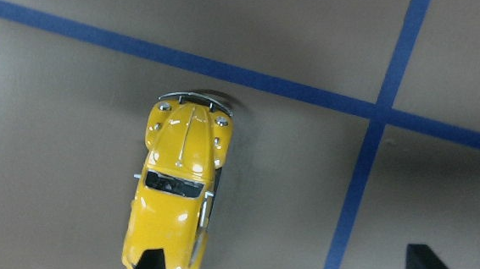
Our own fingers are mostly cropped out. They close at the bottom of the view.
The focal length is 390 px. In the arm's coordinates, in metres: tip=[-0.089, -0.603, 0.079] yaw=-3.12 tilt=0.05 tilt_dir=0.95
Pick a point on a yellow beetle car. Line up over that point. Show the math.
Yellow beetle car: at (190, 124)
Where the gripper would land: (276, 187)
Offset right in the picture ≈ -0.047 m
Offset up in the picture ≈ 0.046 m
Picture right, in the arm's axes = (cos(yaw), sin(yaw)) = (cos(-3.12), sin(-3.12)) = (-1.000, -0.022)
Picture up, in the arm's axes = (-sin(yaw), cos(yaw)) = (0.022, -1.000)
Move = offset right × picture right + offset up × picture up = -0.047 × (-1.000, -0.022) + 0.046 × (0.022, -1.000) = (0.048, -0.045) m
Goal = tip + move = (-0.089, -0.603) + (0.048, -0.045) = (-0.041, -0.648) m
Length of the move = √(0.048² + (-0.045)²) = 0.066 m
Lined up before moving (within 0.02 m)? 0.066 ≥ 0.02, so no
